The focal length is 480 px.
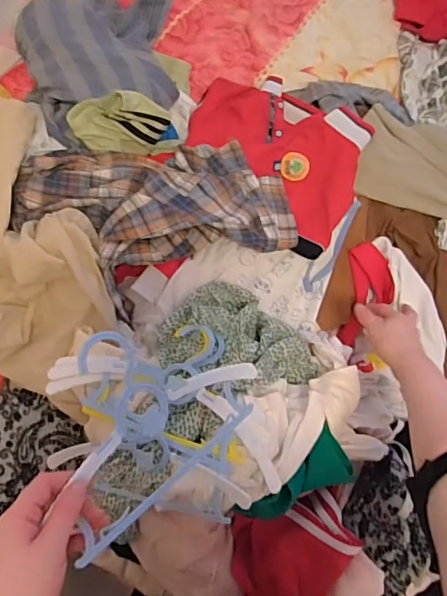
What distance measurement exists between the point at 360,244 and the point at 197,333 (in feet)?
1.016

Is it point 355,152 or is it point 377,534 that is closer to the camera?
point 377,534

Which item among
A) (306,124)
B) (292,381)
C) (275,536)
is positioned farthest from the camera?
(306,124)

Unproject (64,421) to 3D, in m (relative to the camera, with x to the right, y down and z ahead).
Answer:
(-0.247, 0.191, 0.760)

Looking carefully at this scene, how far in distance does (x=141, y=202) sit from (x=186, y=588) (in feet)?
1.824

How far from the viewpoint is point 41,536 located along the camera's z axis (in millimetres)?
383

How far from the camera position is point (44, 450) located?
760 millimetres

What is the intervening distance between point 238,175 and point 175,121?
160mm

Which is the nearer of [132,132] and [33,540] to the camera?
[33,540]

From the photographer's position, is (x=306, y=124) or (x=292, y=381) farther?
(x=306, y=124)

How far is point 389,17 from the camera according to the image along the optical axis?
86.1 cm

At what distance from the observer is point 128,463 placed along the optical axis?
647 mm

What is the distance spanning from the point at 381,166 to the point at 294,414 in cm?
45.2

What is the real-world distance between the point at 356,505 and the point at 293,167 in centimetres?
51.6

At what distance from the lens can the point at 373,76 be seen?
0.861 m

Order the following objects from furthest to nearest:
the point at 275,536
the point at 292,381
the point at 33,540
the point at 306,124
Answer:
the point at 306,124, the point at 292,381, the point at 275,536, the point at 33,540

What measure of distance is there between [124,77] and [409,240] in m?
0.528

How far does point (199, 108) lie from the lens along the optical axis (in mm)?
817

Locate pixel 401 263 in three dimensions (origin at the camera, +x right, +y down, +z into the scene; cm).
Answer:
(30.2, -5.9, 80.5)

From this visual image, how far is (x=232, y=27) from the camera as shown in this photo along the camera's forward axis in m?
0.854

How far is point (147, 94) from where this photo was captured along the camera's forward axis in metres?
0.722

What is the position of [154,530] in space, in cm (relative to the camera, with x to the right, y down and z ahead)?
(-10.3, 34.8, 73.8)

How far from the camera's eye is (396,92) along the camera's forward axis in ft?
2.801
